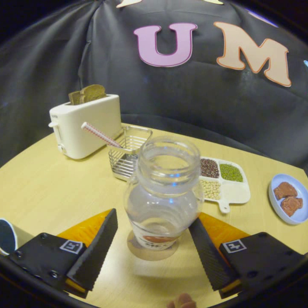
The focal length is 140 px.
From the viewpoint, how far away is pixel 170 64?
0.50 meters

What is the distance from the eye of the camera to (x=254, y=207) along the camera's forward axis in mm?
218

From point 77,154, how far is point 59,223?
0.714 ft

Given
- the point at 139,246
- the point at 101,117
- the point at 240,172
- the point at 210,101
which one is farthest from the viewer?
the point at 210,101

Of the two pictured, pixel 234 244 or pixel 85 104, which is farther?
pixel 85 104

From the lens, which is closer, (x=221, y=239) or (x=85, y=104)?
(x=221, y=239)

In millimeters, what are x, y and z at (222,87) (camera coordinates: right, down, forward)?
(273, -316, 461)

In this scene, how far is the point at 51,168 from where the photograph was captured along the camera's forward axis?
323 mm

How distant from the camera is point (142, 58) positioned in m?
0.53

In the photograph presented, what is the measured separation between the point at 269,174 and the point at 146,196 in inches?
15.74

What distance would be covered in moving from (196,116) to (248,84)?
0.982 feet

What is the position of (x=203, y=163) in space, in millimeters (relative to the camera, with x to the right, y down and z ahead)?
(121, 26, 329)

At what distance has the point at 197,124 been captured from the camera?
0.61m

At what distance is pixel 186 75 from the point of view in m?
0.50

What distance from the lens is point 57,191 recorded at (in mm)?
255

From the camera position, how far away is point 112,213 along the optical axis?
0.404 ft

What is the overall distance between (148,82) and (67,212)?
0.67 m
